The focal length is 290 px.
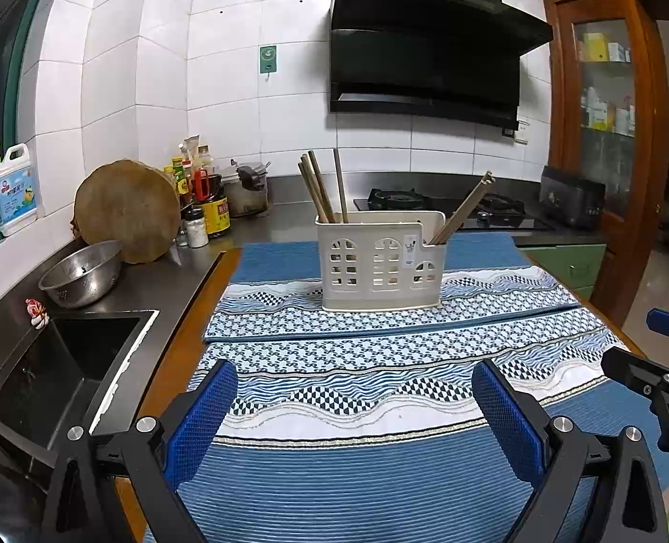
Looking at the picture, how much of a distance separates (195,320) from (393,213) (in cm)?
37.4

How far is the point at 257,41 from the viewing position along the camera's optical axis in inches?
36.21

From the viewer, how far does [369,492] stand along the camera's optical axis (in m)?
0.20

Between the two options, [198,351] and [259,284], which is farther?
[259,284]

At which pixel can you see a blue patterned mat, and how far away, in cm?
(352, 485), 21.2 cm

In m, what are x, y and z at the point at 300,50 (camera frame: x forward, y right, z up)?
(0.962, -0.158, 0.921)

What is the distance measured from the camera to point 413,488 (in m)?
0.20

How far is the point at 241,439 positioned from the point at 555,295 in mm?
579

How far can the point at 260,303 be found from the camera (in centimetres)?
48.3

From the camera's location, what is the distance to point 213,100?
1.02 m

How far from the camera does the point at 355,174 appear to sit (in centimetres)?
121.2

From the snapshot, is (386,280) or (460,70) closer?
(386,280)

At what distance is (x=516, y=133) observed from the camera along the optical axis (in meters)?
1.16

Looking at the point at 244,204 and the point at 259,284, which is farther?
the point at 244,204

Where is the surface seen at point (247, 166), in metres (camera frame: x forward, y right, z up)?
(0.969, -0.315, 0.375)

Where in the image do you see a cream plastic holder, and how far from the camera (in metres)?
(382, 266), 0.419 metres

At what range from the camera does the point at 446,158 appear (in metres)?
1.22

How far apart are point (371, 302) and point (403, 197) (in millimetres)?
703

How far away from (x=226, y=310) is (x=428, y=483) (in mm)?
392
